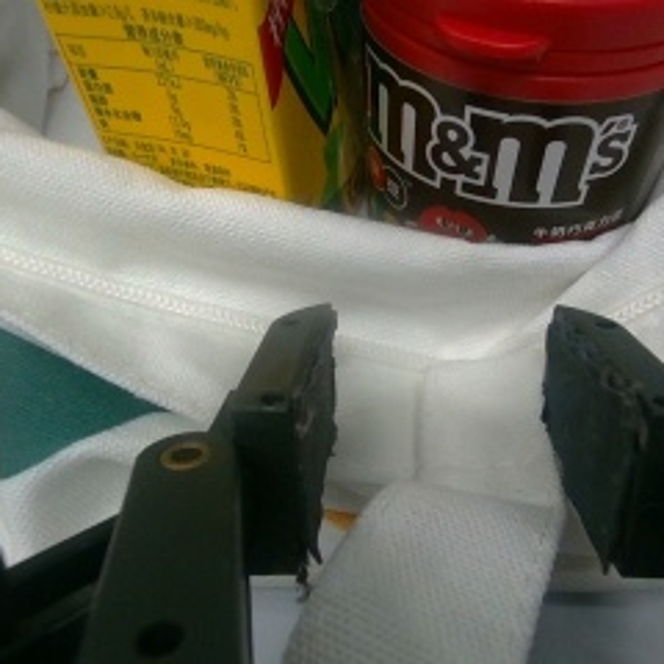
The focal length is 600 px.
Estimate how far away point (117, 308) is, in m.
0.122
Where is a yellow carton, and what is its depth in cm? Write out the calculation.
Location: (170, 84)
Edges: (84, 103), (336, 103)
Span in the image = 336 − 84 = 252 px
Actual span ≈ 4.8 cm
Distance = focal length × actual span ÷ span in the image = 600 × 4.8 ÷ 252 = 11.4 cm
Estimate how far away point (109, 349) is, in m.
0.118
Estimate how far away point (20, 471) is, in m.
0.104
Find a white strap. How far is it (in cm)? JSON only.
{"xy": [424, 582], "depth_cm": 6.7}
